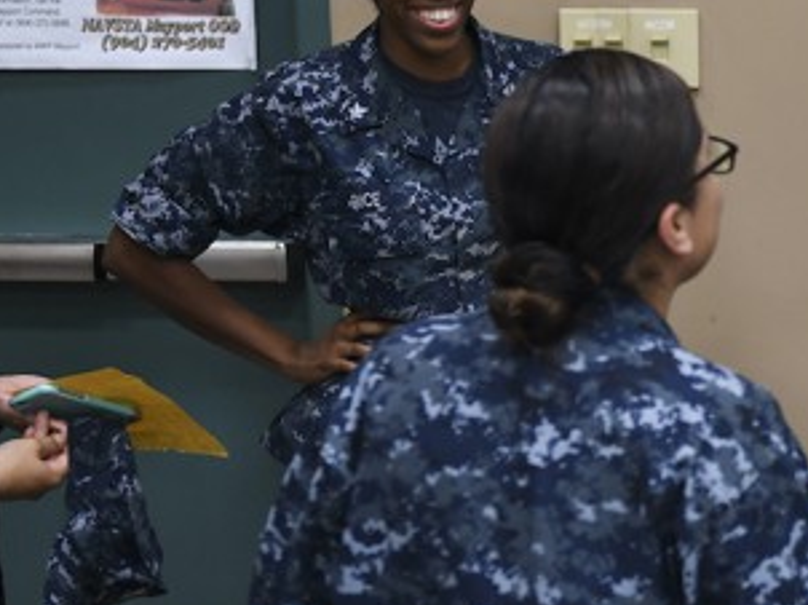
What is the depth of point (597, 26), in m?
3.682
